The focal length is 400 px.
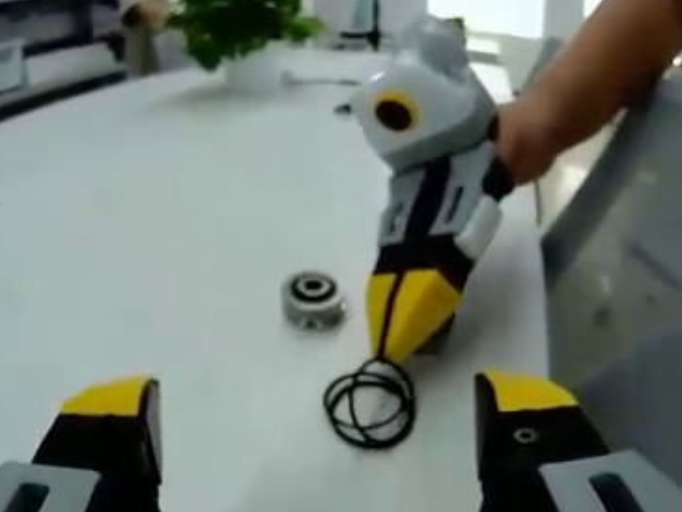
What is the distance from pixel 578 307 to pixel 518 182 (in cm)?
12.3

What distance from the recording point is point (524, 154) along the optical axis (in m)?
0.25

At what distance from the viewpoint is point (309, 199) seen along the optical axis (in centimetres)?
40.8

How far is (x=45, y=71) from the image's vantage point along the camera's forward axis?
1.70m

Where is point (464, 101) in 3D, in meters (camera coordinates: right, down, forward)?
(0.074, -0.087, 0.211)

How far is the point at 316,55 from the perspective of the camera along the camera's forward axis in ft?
5.07

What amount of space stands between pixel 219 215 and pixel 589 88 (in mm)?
350

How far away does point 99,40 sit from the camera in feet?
6.83

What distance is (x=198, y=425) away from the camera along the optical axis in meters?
0.19

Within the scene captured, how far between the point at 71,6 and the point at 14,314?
2.81 metres

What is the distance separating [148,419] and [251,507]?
100mm

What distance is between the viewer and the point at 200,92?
2.900ft

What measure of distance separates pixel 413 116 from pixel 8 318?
1.066 ft

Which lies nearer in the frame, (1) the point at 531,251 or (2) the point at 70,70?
(1) the point at 531,251

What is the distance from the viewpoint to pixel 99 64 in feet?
6.70

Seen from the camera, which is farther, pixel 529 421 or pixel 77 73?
pixel 77 73

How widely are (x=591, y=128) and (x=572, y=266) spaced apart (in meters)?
0.13

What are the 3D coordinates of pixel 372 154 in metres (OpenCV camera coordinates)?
(0.044, -0.138, 0.528)

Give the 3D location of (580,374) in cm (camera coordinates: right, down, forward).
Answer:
(17.1, 9.1, 23.9)

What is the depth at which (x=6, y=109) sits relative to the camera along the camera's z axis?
1.59 meters

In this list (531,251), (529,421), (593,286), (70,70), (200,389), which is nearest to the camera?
(529,421)

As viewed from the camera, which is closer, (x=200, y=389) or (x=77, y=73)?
(x=200, y=389)

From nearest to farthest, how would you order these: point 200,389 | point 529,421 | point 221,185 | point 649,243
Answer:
point 529,421
point 200,389
point 649,243
point 221,185
